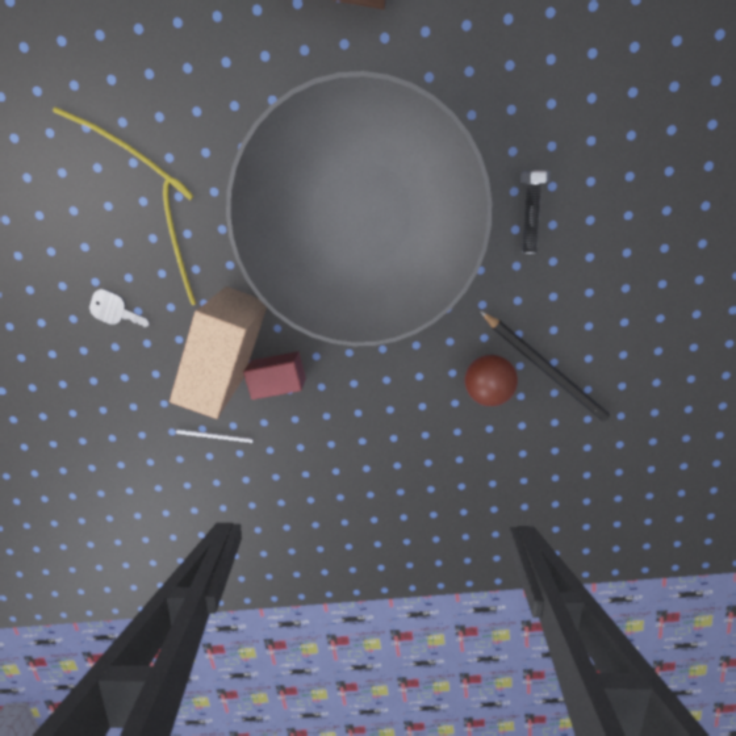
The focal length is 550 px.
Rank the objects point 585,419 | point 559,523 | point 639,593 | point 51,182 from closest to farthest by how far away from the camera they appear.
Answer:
point 51,182 → point 585,419 → point 559,523 → point 639,593

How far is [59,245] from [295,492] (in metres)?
0.29

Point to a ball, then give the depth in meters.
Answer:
[490, 380], 0.437 meters

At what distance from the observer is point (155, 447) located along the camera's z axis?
51.6cm

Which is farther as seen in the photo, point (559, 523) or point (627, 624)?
point (627, 624)

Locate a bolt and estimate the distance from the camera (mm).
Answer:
[532, 208], 416 mm

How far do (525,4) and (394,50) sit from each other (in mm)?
93

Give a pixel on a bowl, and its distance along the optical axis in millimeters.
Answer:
[359, 208], 429 millimeters

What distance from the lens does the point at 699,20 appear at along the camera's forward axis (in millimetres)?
381

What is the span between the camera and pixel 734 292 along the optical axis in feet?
1.47

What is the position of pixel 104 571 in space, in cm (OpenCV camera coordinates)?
(-27.1, 20.9, 57.0)

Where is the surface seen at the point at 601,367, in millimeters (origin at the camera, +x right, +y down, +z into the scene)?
(199, -1, 473)

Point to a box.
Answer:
(217, 351)

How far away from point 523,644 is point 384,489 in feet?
3.57

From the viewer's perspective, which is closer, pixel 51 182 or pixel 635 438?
pixel 51 182

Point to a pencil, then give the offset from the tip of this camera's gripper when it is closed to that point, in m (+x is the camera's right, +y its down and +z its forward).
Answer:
(547, 367), offset (0.149, -0.043, 0.323)

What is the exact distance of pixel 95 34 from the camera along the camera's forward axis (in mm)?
396

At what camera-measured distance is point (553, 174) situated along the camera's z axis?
420 mm

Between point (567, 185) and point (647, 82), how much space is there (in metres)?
0.09

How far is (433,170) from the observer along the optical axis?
0.41 meters

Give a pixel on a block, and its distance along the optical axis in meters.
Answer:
(275, 375), 0.455 meters

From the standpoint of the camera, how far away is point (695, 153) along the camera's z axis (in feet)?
1.35

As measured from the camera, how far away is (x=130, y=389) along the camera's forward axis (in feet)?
1.62
